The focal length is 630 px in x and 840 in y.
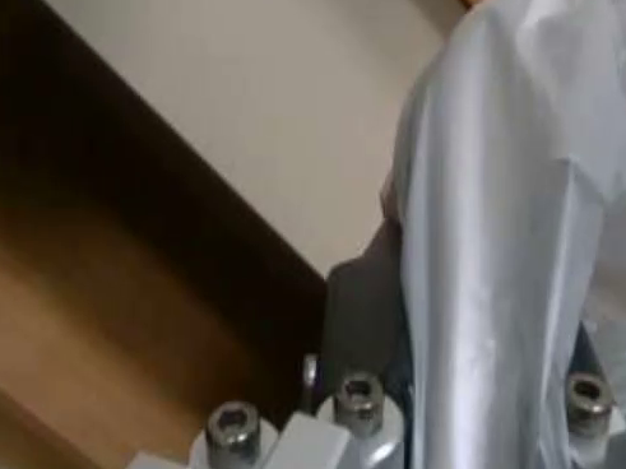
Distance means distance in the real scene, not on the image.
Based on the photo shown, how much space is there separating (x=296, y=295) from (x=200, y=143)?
41.2 cm

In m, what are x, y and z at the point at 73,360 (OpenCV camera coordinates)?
(-0.186, 0.074, 0.514)

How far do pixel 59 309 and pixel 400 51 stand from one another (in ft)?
1.15

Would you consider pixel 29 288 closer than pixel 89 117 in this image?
Yes

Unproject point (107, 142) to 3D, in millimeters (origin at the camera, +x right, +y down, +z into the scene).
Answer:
(-212, -73, 684)

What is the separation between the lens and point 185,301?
0.63 metres

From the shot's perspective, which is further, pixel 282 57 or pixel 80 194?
pixel 80 194

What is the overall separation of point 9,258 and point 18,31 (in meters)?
0.16

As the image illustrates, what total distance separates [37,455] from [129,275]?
15.7 centimetres

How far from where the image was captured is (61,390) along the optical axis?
49.4 centimetres

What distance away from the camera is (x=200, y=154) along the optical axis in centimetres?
35.2

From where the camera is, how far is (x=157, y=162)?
71.0cm

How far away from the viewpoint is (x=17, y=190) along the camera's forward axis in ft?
1.88

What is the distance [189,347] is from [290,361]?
0.12 metres

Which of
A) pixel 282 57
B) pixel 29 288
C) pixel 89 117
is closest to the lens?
pixel 282 57

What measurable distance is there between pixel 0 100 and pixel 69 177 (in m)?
0.08

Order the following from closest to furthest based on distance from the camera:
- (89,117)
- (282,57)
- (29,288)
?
(282,57) → (29,288) → (89,117)

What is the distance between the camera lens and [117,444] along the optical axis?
498 mm

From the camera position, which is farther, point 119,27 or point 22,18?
point 22,18

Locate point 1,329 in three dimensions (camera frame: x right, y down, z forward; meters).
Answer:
(-0.228, 0.053, 0.488)

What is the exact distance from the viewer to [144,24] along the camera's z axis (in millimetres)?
328

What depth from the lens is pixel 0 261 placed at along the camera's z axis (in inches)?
20.50

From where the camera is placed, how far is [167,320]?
606 millimetres
